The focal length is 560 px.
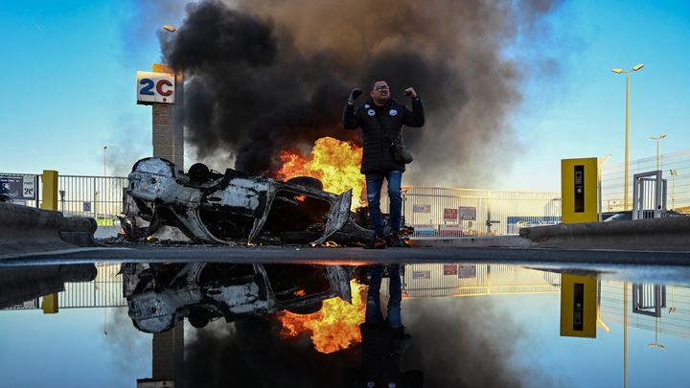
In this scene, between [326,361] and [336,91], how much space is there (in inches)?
930

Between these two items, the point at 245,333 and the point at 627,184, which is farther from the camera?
the point at 627,184

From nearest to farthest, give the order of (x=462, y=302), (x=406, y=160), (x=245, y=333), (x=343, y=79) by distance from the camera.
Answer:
(x=245, y=333) → (x=462, y=302) → (x=406, y=160) → (x=343, y=79)

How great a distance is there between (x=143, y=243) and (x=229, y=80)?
58.0ft

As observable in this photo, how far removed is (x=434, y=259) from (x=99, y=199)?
1915 cm

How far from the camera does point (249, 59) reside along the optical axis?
89.9ft

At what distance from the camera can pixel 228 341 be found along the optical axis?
1.65m

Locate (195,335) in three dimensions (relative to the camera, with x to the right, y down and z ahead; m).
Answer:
(-0.46, 0.44, 1.73)

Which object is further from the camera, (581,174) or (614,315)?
(581,174)

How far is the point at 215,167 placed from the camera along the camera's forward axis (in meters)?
26.2

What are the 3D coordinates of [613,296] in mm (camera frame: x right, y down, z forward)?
(1323, 505, 2771)

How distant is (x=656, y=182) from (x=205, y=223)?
32.7 ft

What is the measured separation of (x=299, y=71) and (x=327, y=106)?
157 inches

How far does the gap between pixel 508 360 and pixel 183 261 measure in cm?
462

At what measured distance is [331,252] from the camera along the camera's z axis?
714cm

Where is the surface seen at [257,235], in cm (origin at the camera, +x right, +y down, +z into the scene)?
(-150, 70, 963)

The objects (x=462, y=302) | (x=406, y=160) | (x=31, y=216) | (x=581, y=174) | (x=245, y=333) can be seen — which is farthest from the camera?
(x=581, y=174)

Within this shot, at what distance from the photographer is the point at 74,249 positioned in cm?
693

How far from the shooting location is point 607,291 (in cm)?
296

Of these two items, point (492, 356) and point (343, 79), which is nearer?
point (492, 356)

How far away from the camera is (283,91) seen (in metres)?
26.5

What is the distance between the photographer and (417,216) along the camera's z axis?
84.8ft

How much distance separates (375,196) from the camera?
8.65 m
